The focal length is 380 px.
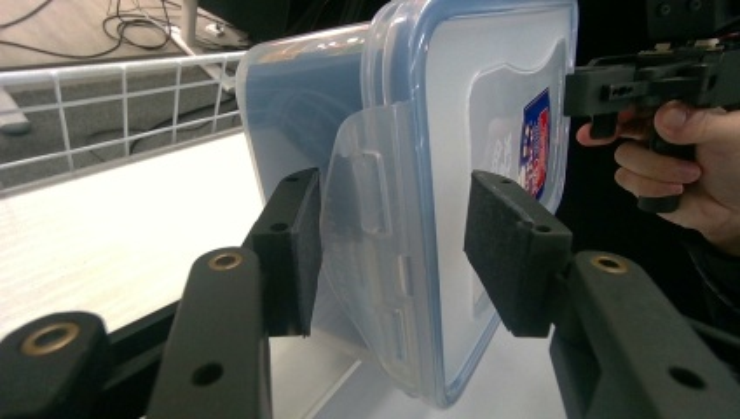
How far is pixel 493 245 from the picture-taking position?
98mm

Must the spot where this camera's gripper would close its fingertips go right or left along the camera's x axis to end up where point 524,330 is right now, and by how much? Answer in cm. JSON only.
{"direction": "right", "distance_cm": 2.6}

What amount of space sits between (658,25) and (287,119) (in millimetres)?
267

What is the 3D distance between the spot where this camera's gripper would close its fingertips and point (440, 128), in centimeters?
3.6

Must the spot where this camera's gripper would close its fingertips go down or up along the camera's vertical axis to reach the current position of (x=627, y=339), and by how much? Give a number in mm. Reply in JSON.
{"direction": "down", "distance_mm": 17}

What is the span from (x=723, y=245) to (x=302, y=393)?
13.62 inches

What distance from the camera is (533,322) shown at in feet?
0.283

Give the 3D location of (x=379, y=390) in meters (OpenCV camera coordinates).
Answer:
(0.009, 0.178, 0.374)

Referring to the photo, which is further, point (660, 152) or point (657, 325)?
point (660, 152)

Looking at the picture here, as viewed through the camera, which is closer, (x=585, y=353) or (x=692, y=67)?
(x=585, y=353)

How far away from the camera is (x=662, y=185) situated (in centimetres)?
24.6

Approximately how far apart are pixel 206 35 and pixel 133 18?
287 mm

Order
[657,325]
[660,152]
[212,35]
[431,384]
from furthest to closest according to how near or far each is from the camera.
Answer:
[212,35] > [660,152] > [431,384] > [657,325]

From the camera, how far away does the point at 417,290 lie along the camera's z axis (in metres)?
0.123

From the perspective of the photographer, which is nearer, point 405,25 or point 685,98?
point 405,25

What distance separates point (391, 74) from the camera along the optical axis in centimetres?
9.8

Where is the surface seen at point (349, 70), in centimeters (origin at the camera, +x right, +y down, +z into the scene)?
(-0.6, -4.0, 10.9)

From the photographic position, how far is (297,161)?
148mm

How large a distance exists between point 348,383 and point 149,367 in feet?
1.092

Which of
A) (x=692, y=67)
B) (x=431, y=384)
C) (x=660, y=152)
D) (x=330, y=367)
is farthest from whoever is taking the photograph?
(x=330, y=367)

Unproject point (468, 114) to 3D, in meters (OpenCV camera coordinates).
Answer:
(0.039, -0.038, 0.151)

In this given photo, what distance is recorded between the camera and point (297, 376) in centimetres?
33.9

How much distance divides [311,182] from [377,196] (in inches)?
0.88

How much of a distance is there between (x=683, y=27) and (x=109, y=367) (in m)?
0.334

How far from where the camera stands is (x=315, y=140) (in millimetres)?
135

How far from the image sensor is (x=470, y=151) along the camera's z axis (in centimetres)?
16.1

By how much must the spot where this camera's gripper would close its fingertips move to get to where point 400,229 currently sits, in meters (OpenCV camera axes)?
(-0.001, 0.004, 0.004)
